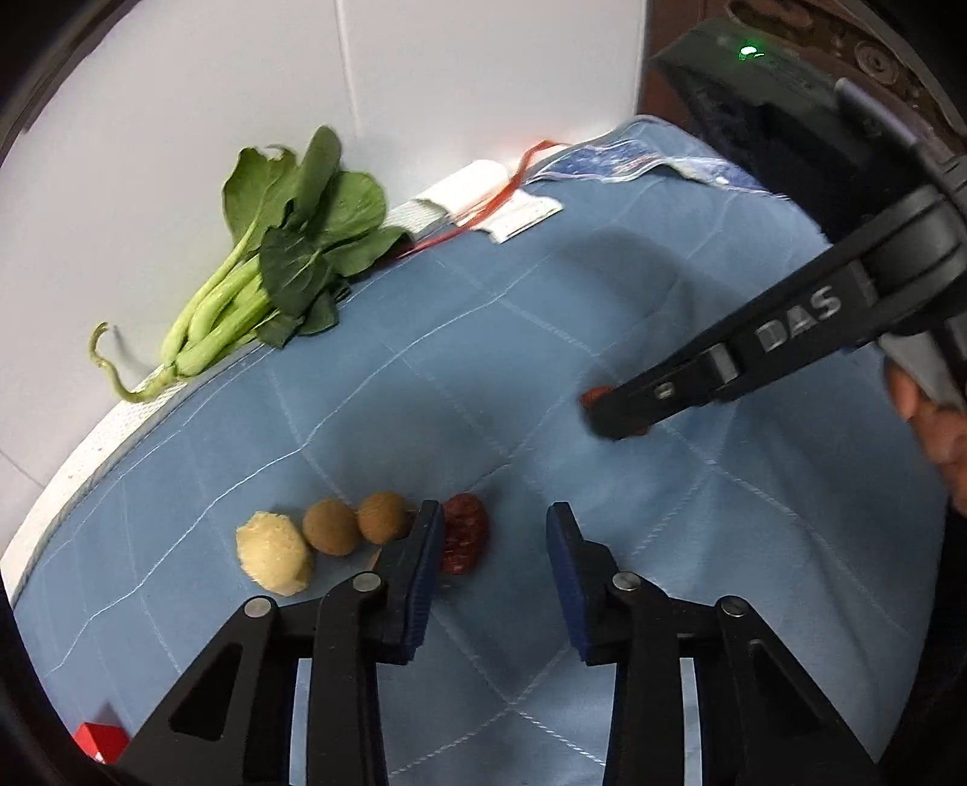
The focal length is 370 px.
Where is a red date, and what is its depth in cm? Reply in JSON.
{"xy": [468, 522], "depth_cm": 12.6}
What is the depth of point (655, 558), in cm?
12.0
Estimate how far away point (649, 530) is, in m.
0.13
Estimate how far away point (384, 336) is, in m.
0.18
